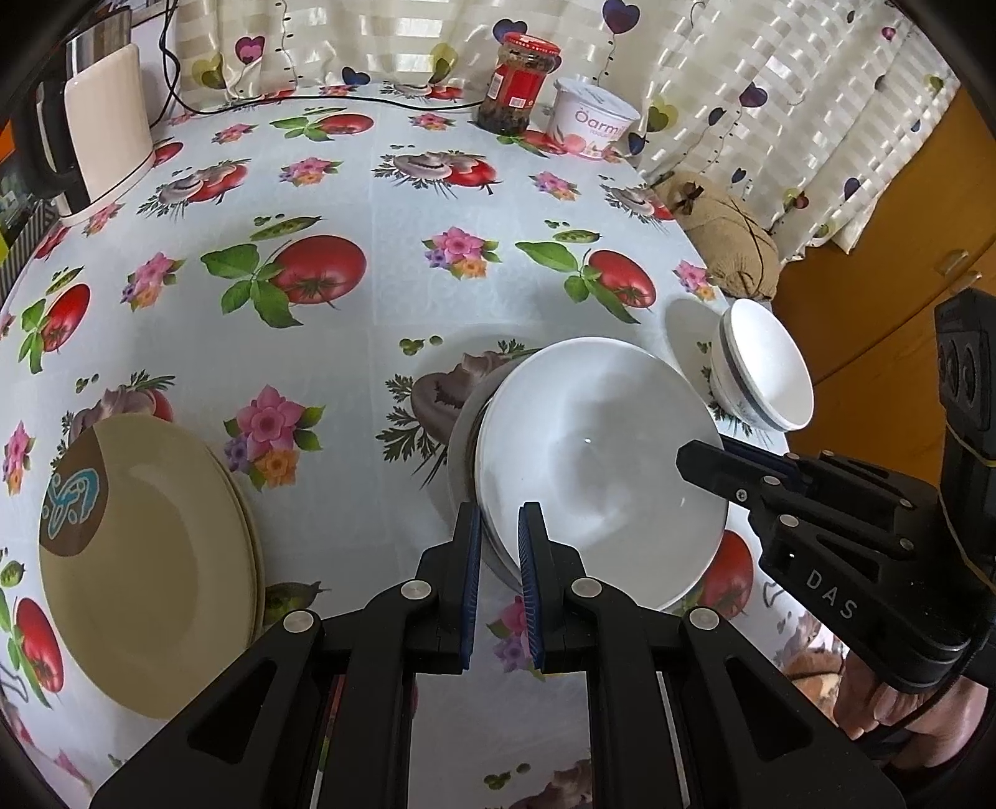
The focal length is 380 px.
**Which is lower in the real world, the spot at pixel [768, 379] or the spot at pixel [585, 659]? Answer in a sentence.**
The one that's lower is the spot at pixel [768, 379].

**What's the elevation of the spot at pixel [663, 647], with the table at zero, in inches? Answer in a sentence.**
Relative to the table, the height of the spot at pixel [663, 647] is 5.1in.

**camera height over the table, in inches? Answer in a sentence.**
The camera is 7.5in above the table.

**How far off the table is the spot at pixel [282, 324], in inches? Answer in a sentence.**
The spot at pixel [282, 324] is 0.0in above the table.

